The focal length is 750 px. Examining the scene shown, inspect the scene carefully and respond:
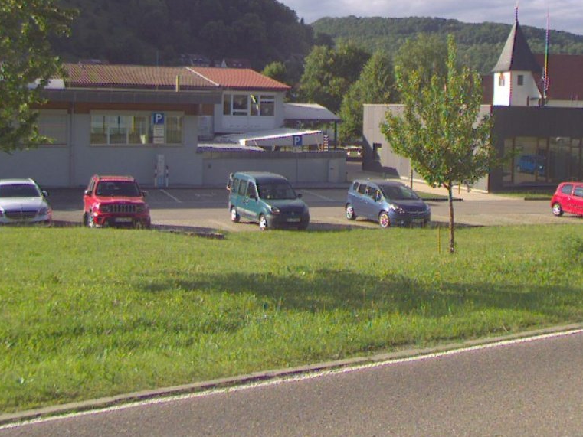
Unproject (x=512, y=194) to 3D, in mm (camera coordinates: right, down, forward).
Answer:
(11647, -1248, 40717)

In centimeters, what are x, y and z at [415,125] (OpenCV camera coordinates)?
(249, -182, 1529)

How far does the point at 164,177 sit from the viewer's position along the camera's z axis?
39.0 meters

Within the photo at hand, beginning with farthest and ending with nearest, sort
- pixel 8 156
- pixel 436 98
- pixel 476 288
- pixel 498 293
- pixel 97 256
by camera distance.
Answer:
pixel 8 156
pixel 436 98
pixel 97 256
pixel 476 288
pixel 498 293

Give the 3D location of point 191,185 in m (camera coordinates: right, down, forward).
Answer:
(-5.05, -1.59, 37.80)

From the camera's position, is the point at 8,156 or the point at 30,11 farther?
the point at 8,156

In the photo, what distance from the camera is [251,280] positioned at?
10.0 metres

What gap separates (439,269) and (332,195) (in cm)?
2521

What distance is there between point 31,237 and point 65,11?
6.01m

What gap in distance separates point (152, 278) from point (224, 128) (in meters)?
49.3

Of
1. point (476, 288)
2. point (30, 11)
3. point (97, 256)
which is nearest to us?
point (476, 288)

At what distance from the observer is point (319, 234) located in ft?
74.7

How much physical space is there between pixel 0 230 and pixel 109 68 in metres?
43.1

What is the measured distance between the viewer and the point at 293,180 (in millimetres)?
41502

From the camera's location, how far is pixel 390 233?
895 inches

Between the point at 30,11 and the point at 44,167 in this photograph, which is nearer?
the point at 30,11

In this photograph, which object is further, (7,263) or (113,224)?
(113,224)

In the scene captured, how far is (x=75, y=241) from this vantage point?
15297 millimetres

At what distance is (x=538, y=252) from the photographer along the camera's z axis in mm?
13805

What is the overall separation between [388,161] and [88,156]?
23.9 metres

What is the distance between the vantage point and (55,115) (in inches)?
1448

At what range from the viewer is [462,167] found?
54.5 feet

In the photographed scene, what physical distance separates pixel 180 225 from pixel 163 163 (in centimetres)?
1766
